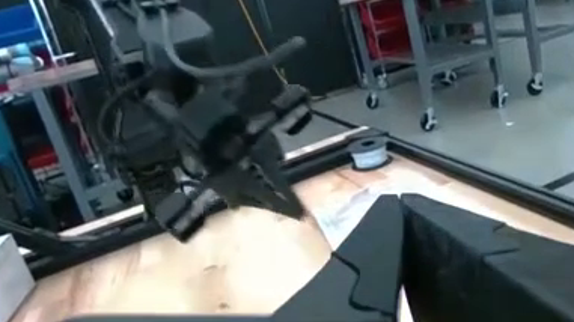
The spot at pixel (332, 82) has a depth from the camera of 4.45 metres.
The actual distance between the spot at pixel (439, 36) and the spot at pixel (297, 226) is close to 3.57 metres.
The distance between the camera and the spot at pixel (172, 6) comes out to 0.47 metres.
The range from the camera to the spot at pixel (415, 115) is 3.53 metres.
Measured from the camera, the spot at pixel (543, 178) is 2.07 metres away.
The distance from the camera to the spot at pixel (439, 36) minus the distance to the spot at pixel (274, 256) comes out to 3.23 metres.
